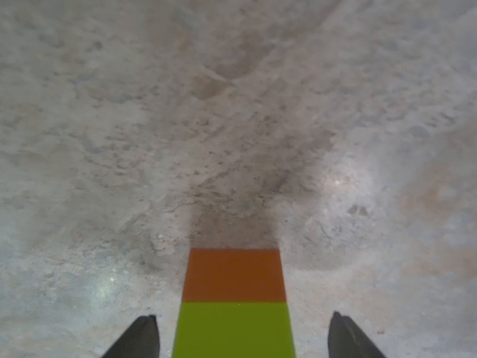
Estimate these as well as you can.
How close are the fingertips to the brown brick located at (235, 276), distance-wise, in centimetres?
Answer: 1.9
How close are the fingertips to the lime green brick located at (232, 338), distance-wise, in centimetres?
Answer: 2.1
